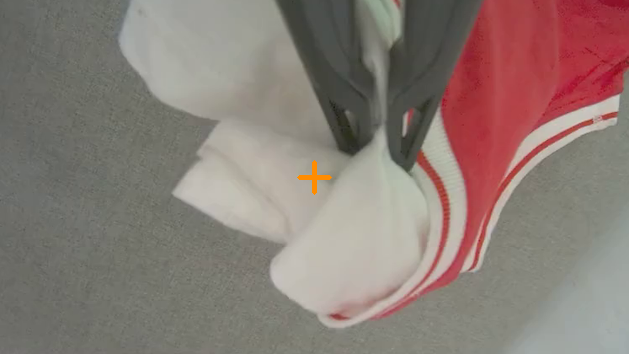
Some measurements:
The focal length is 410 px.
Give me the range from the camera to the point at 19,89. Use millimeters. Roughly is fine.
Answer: About 306 mm.
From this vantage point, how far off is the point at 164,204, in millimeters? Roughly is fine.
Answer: It's about 318 mm away.
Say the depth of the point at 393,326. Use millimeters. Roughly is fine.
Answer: Roughly 355 mm.
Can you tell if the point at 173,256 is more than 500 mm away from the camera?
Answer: No
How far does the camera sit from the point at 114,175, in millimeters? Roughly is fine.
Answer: About 315 mm from the camera.
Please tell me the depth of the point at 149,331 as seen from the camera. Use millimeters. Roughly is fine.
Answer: Roughly 364 mm.
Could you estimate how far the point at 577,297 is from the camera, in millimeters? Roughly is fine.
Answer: Its depth is about 373 mm.
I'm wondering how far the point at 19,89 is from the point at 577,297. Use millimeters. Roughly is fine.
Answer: roughly 494 mm
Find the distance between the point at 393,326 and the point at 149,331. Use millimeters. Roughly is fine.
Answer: Best guess: 213 mm.
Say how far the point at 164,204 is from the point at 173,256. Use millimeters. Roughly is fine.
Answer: Roughly 45 mm.
